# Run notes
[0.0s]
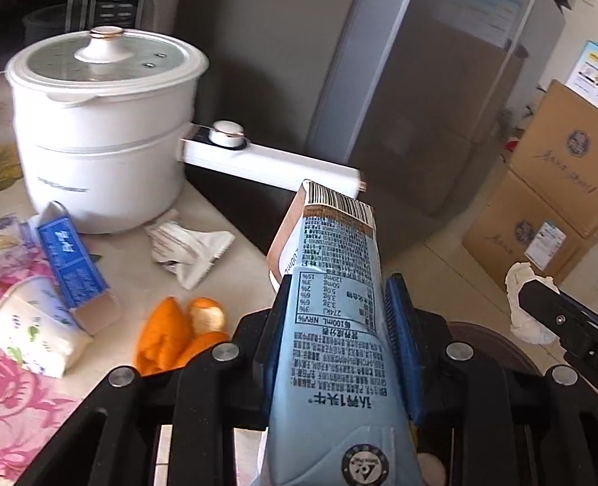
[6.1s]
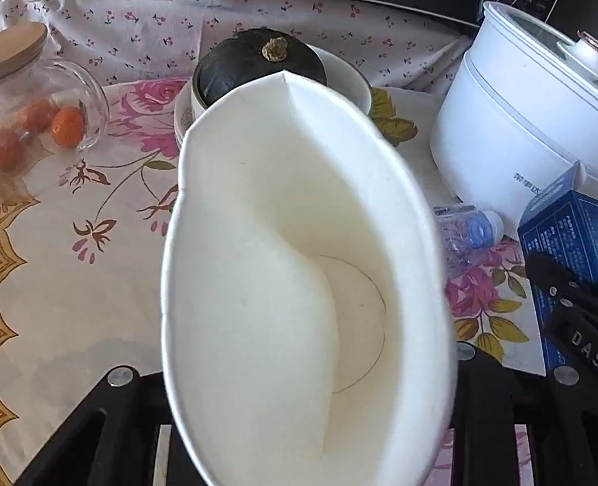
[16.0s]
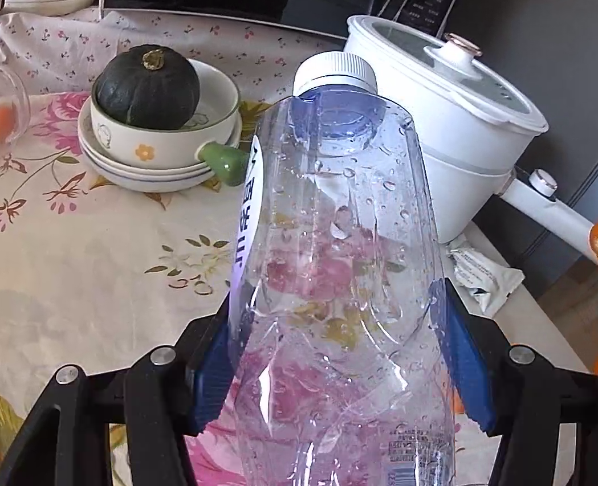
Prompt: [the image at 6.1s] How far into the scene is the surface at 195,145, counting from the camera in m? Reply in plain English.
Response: About 0.082 meters.

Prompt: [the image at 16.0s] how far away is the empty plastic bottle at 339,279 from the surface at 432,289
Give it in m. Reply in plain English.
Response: 0.028 meters or so.

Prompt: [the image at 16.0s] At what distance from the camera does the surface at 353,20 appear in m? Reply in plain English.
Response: About 0.287 meters from the camera.

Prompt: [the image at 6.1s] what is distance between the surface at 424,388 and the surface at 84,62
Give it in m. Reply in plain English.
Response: Roughly 0.459 meters in a straight line.

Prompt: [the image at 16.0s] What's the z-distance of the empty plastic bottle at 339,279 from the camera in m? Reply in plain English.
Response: Close to 0.090 meters.

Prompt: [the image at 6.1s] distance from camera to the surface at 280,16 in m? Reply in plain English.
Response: Close to 0.334 meters.

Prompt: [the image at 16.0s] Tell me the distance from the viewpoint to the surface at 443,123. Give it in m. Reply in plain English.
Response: Roughly 0.250 meters.

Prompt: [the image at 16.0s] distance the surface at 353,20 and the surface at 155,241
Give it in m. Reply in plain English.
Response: Roughly 0.276 meters in a straight line.

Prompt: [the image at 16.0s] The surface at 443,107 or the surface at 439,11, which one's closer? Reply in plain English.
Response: The surface at 443,107 is the nearer one.

